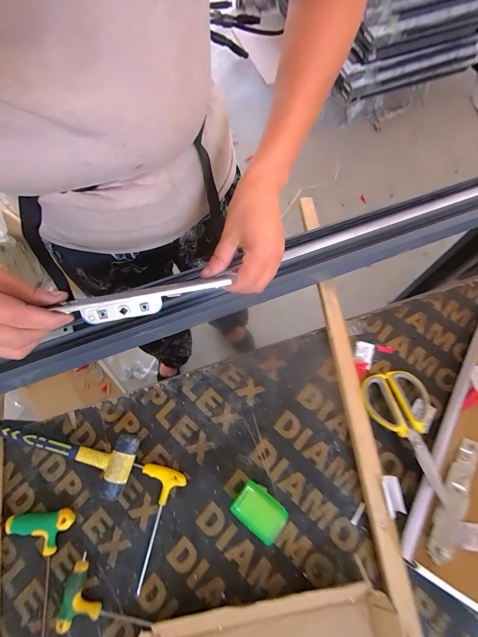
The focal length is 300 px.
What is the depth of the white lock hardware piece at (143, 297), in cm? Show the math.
Edges: (52, 310), (235, 274)
Actual size ≈ 20.5 cm
Size in the image = sqrt((235 - 52)^2 + (310 - 274)^2) = 187 px
Distance = focal length * actual size / size in the image = 300 * 20.5 / 187 = 32.9 cm
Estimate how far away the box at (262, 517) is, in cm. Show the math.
Edges: (239, 492), (282, 532)
Actual size ≈ 7.5 cm
Size in the image = sqrt((282 - 239)^2 + (532 - 492)^2) = 59 px
Distance = focal length * actual size / size in the image = 300 * 7.5 / 59 = 38.1 cm
